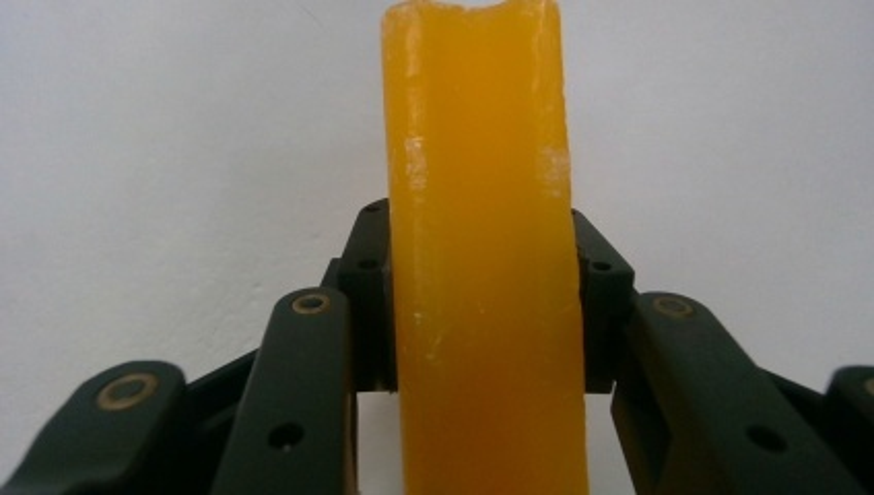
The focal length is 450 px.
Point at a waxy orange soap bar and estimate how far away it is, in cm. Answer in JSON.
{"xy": [479, 256], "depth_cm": 7.8}
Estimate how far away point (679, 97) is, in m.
0.146
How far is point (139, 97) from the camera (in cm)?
14.8
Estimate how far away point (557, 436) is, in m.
0.077
